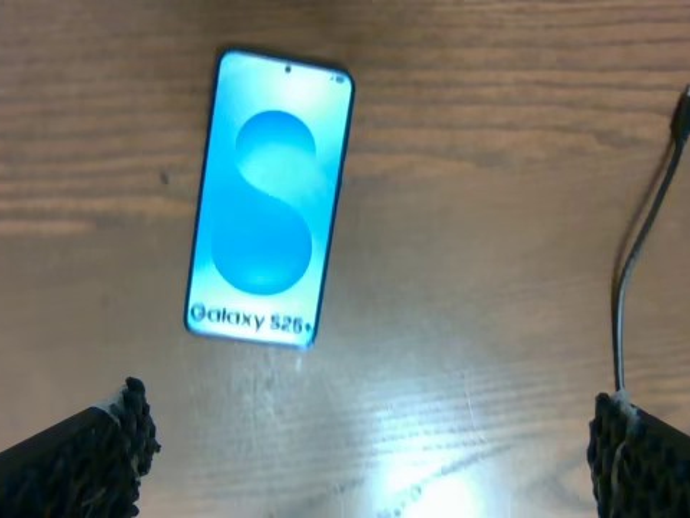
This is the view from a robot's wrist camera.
Which of the two, the surface at (516, 323) or the surface at (30, 448), is further from the camera?
Answer:
surface at (516, 323)
Tell me the distance from the viewpoint to the surface at (318, 53). I need it in centimeters. Digits only.
Answer:
26.1
For this image, determine the depth of the surface at (368, 148). I need it in centimeters. Digits only.
Answer:
26.9
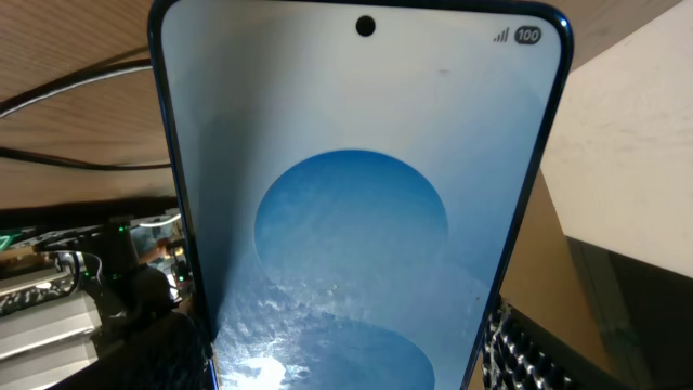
Which of the two, the surface at (270, 189) or the surface at (37, 59), is further from the camera?
Answer:
surface at (37, 59)
Tell me the distance from the viewpoint to the surface at (240, 238). I need it in centimeters. Digits only.
Answer:
7.9
For this image, determine the depth of the surface at (317, 280). I need it in centimeters. Digits only.
Answer:
8.4
